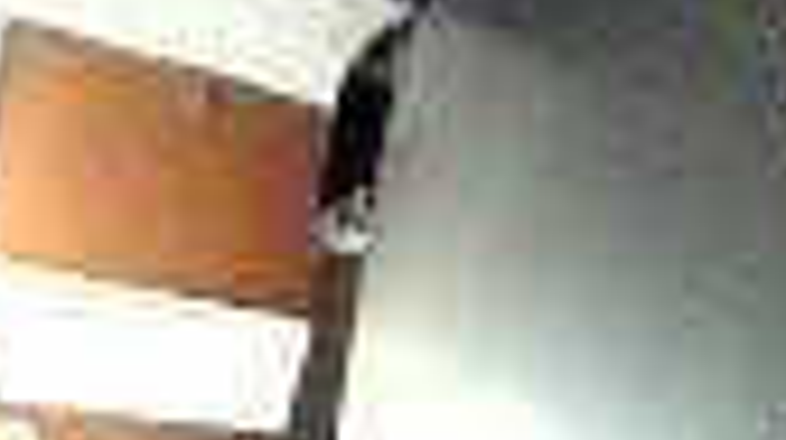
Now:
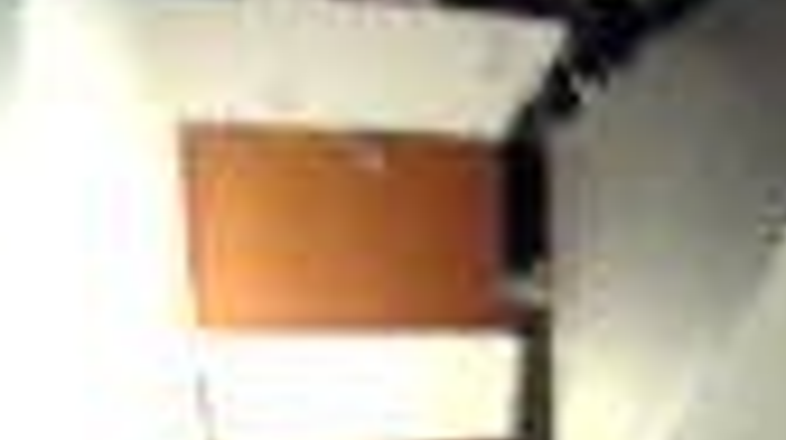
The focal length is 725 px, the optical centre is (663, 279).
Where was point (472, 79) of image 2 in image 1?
[315, 41]
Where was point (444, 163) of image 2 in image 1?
[266, 123]
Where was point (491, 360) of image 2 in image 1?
[276, 347]
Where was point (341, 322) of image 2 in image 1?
[125, 276]
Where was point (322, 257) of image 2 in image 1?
[119, 199]
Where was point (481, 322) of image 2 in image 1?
[272, 304]
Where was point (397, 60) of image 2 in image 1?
[245, 3]
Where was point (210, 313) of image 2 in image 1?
out of view
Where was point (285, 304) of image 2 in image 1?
[70, 243]
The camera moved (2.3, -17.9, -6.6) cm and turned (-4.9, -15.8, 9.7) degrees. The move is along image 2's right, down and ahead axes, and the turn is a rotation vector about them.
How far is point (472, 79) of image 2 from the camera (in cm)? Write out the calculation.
In image 1: (315, 41)
Lens distortion: too large to triangulate
Estimated depth: about 325.8 cm
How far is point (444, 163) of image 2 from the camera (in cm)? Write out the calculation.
In image 1: (266, 123)
Lens distortion: too large to triangulate
Estimated depth: about 343.4 cm
